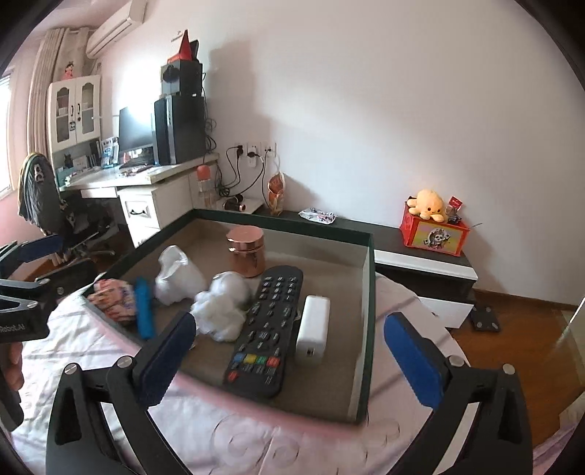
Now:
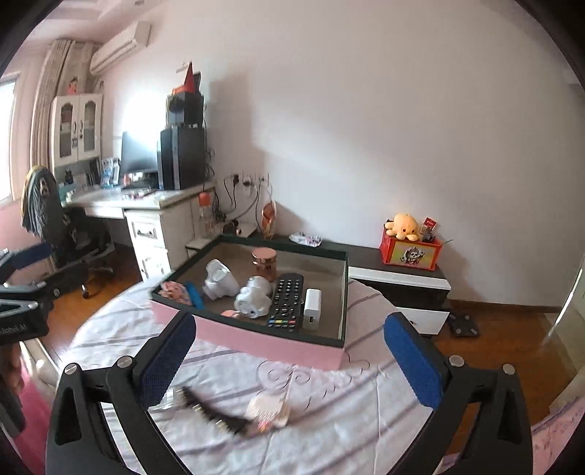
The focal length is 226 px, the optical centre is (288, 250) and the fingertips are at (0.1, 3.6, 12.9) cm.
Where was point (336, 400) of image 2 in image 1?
out of view
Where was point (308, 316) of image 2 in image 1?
[304, 349]
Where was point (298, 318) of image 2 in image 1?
[286, 351]
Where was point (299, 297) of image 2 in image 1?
[293, 311]
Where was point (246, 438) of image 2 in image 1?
out of view
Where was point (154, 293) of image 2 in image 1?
[84, 296]
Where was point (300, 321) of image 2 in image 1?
[290, 355]
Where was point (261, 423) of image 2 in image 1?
out of view
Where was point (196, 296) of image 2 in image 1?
[143, 300]
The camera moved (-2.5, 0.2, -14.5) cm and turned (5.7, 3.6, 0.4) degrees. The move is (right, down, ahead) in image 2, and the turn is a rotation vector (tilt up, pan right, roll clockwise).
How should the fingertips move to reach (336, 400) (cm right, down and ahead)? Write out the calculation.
Same point in image 1: out of view, so can't triangulate
Estimated depth ≈ 21.1 cm
Right of the camera ≈ 5.5 cm
Down from the camera ≈ 17.1 cm
From the fingertips = (right, down, depth) - fingertips = (5.5, 17.1, 21.1) - (0.1, 3.6, 12.9) = (5.4, 13.5, 8.2) cm
Is that point where the fingertips would close? no
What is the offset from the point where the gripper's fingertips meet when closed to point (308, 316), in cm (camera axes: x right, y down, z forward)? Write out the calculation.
Same point in image 1: (304, 349)
Lens distortion: small
With the camera's turn undone = (304, 349) rotated by (-5.7, -3.6, -0.4) degrees = (291, 377)
Shift in y = 377 - 316 = 61 px
Pixels from centre = 377 - 250 = 127 px
Depth = (focal length × move down - pixels from centre × move ahead) / shift = (226 × 0.2 - 127 × (-14.5)) / 61 = (45.2 - (-1841.5)) / 61 = 1886.7 / 61 = 30.9 cm
Right of the camera ≈ 2.9 cm
Down from the camera ≈ 9.4 cm
From the fingertips = (right, down, depth) - fingertips = (2.9, 9.4, 30.9) - (0.1, 3.6, 12.9) = (2.8, 5.8, 18.0) cm
Is that point where the fingertips would close? no
